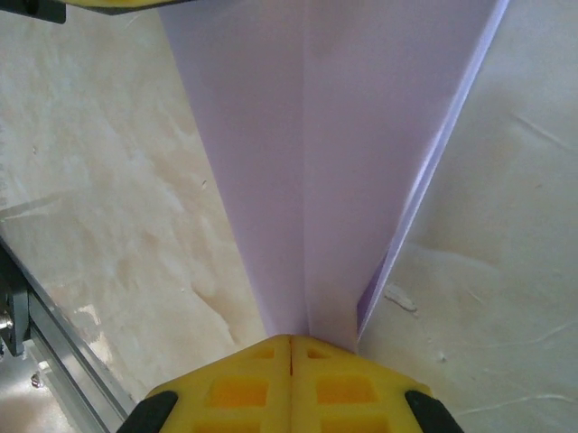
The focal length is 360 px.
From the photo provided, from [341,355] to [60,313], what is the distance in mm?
205

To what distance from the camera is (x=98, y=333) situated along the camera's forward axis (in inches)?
7.19

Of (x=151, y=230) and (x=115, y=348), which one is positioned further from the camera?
(x=115, y=348)

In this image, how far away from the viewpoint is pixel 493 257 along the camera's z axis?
0.212 feet

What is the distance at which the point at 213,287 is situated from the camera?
117 millimetres

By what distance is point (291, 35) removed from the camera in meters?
0.08

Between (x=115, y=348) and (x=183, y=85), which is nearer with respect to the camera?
(x=183, y=85)

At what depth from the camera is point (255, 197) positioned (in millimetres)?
99

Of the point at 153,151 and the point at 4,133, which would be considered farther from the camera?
the point at 4,133

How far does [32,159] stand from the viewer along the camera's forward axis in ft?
0.66

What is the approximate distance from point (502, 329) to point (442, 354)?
0.01m

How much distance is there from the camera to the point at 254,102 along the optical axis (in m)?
0.09

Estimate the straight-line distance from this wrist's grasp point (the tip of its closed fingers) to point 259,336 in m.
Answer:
0.02

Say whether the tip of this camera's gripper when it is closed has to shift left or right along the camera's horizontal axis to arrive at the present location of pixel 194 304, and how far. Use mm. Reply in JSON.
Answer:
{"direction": "left", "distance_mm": 34}

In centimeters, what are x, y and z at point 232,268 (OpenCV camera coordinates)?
(-1.7, 1.5, 11.0)

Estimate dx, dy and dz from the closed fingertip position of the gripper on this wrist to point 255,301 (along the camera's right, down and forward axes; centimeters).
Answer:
(-1.1, -1.1, 1.2)

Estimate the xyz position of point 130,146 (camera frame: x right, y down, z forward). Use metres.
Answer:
(-0.060, -0.028, 0.134)

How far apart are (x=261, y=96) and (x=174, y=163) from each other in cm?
4.3

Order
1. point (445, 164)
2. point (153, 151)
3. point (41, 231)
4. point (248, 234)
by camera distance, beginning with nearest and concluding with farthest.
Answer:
point (445, 164)
point (248, 234)
point (153, 151)
point (41, 231)

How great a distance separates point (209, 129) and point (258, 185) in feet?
0.08

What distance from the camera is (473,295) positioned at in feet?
0.22

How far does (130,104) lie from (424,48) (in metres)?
0.11

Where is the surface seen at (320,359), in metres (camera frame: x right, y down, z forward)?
(0.007, 0.030, 0.077)

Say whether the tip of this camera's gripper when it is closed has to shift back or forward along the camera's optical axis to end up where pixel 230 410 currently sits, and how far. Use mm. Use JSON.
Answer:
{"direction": "back", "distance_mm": 35}

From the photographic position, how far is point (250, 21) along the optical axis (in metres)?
0.09

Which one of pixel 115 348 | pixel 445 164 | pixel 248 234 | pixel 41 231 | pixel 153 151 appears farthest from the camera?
pixel 41 231

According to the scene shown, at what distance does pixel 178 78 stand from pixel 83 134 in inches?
2.88
